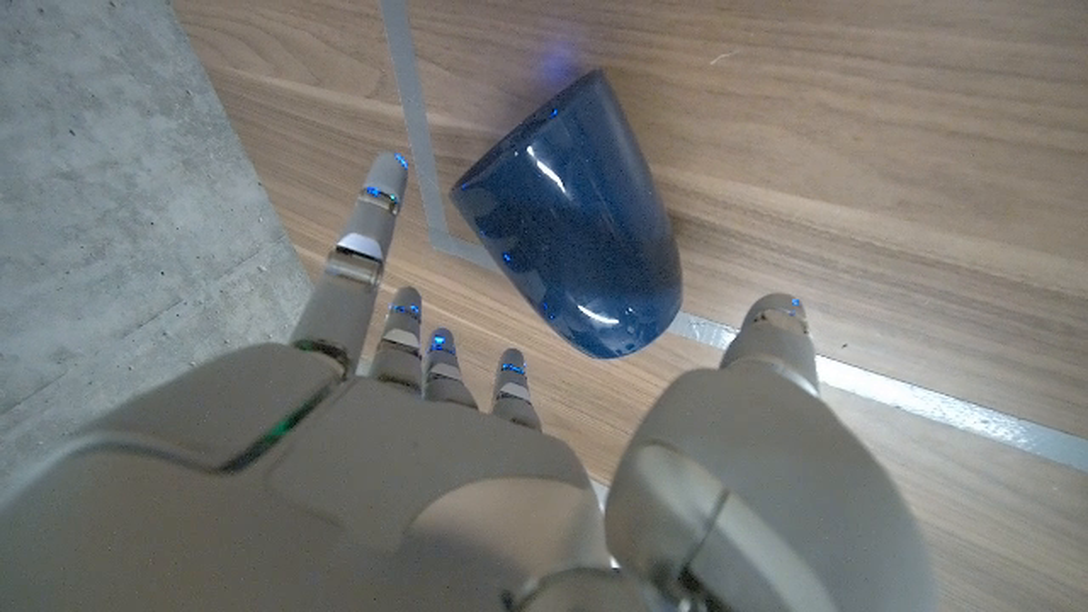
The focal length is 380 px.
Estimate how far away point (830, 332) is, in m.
0.20
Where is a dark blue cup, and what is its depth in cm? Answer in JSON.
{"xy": [556, 201], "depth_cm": 14.9}
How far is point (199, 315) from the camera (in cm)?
37.1
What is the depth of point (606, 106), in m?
0.15
